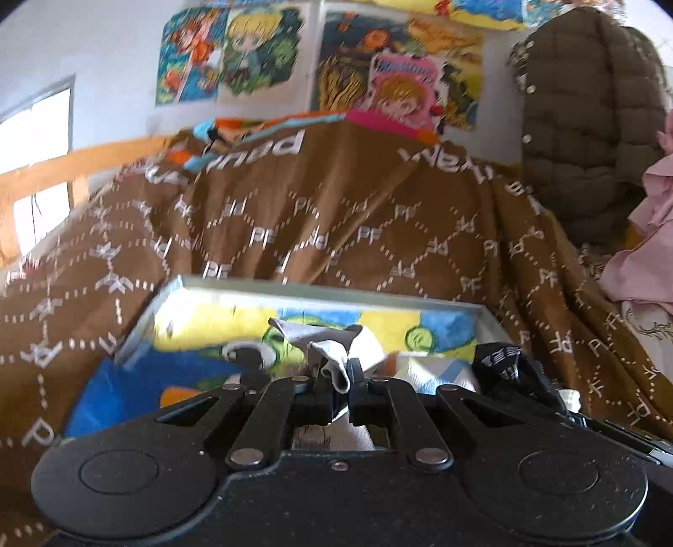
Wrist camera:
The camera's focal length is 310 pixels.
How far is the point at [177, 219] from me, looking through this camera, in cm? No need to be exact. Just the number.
40
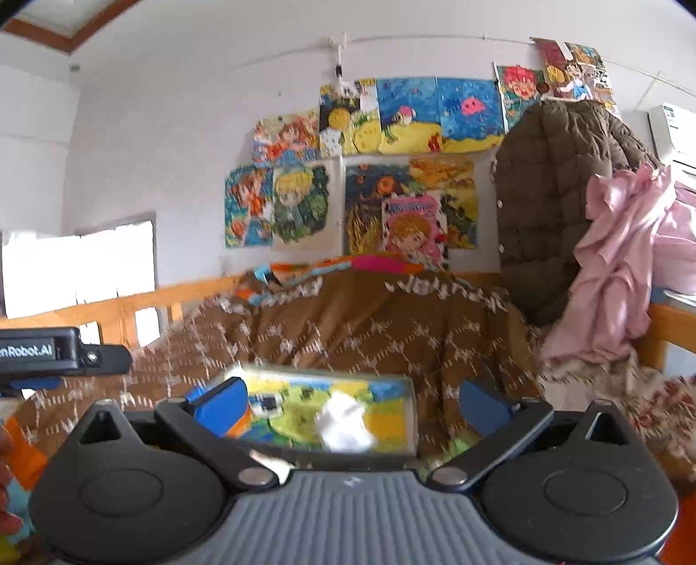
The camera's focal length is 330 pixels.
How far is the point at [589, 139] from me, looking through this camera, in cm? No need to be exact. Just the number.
62
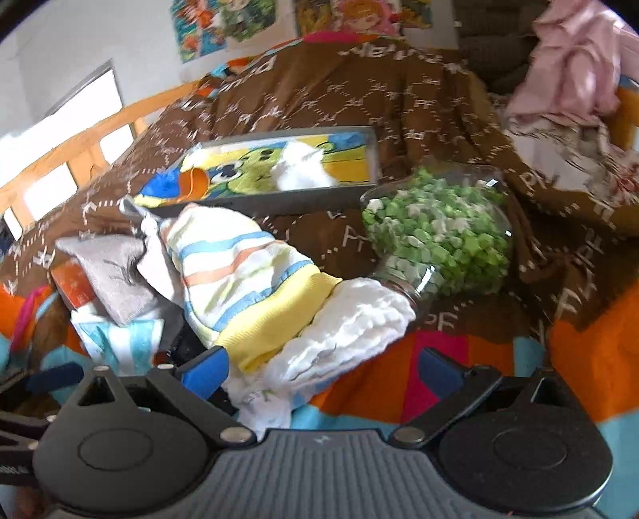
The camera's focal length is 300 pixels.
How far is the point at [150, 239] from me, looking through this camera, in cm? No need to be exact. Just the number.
22
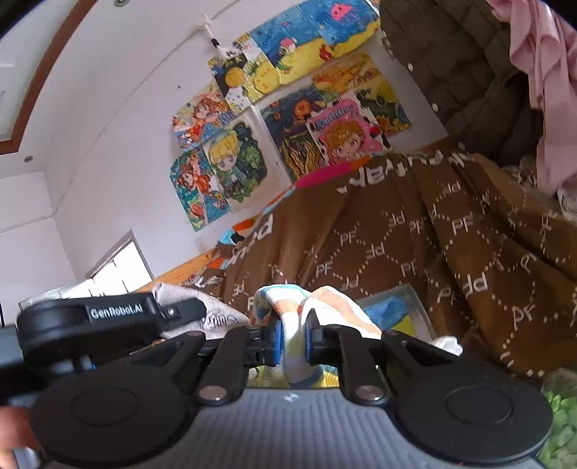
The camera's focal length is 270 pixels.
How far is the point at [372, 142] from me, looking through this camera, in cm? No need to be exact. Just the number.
92
